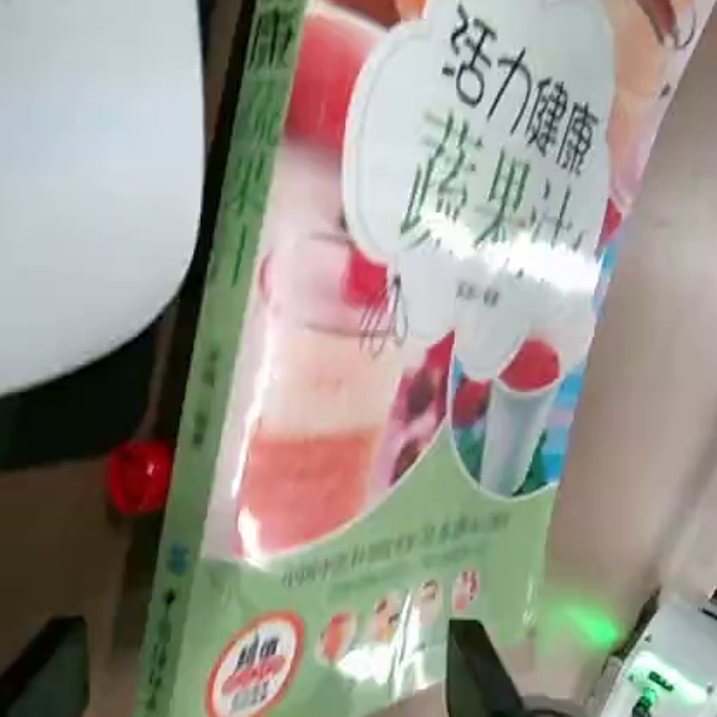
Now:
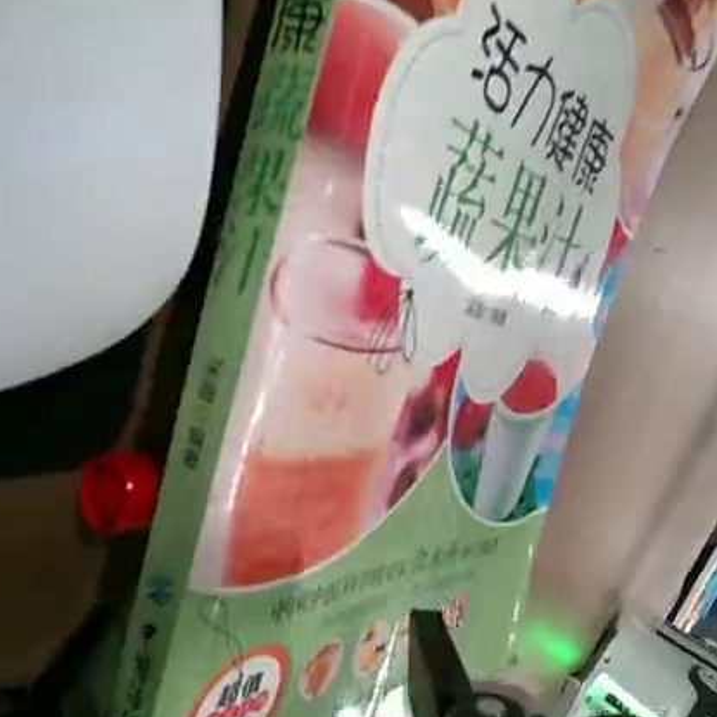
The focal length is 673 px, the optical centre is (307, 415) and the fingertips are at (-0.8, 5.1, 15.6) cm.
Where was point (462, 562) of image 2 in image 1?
[472, 536]
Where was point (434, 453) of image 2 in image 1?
[435, 430]
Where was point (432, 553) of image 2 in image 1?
[440, 527]
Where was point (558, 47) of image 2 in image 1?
[530, 39]
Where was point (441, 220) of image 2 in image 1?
[423, 209]
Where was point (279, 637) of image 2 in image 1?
[292, 603]
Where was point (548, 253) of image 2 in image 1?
[538, 234]
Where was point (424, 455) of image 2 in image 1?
[424, 432]
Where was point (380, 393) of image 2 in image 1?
[375, 373]
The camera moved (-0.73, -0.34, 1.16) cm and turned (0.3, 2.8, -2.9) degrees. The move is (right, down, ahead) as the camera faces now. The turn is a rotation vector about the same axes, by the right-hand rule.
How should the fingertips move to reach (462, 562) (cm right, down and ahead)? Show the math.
In image 1: (472, 536)
Lens distortion: small
Without the rotation = (472, 536) rotated by (-0.3, -2.8, 2.9) degrees = (431, 546)
Disparity in x = 431 − 462 = -31 px
Pixels from centre = 431 − 307 = 124 px
Depth = (focal length × move right − pixels from centre × move ahead) / disparity = (673 × (-0.73) − 124 × 1.16) / (-31) = (-491.29 − 143.84) / (-31) = -635.13 / (-31) = 20.5 cm
Right of the camera = (x − centre x) × depth / focal length = (462 − 307) × 20.5 / 673 = 4.7 cm
Down from the camera = (y − centre y) × depth / focal length = (562 − 415) × 20.5 / 673 = 4.5 cm
From the fingertips = (right, down, depth) − fingertips = (4.7, 4.5, 20.5) − (-0.8, 5.1, 15.6) = (5.5, -0.6, 4.9) cm
Between the fingers? no
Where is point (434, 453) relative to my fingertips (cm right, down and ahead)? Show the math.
In image 1: (435, 430)
Lens distortion: small
Without the rotation = (435, 430) rotated by (-0.3, -2.8, 2.9) degrees = (400, 439)
Disparity in x = 400 − 434 = -34 px
Pixels from centre = 400 − 307 = 93 px
Depth = (focal length × move right − pixels from centre × move ahead) / disparity = (673 × (-0.73) − 93 × 1.16) / (-34) = (-491.29 − 107.88) / (-34) = -599.17 / (-34) = 17.6 cm
Right of the camera = (x − centre x) × depth / focal length = (434 − 307) × 17.6 / 673 = 3.3 cm
Down from the camera = (y − centre y) × depth / focal length = (453 − 415) × 17.6 / 673 = 1.0 cm
From the fingertips = (right, down, depth) − fingertips = (3.3, 1.0, 17.6) − (-0.8, 5.1, 15.6) = (4.1, -4.1, 2.0) cm
Between the fingers? no
